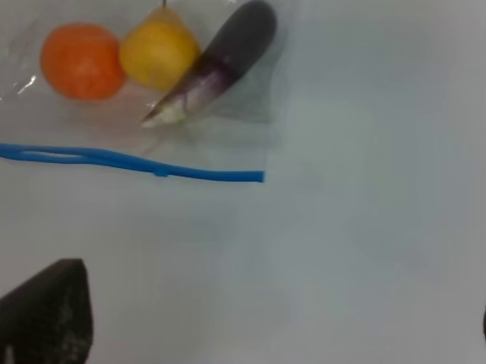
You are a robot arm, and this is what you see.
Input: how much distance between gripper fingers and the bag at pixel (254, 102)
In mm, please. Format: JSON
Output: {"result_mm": 390}
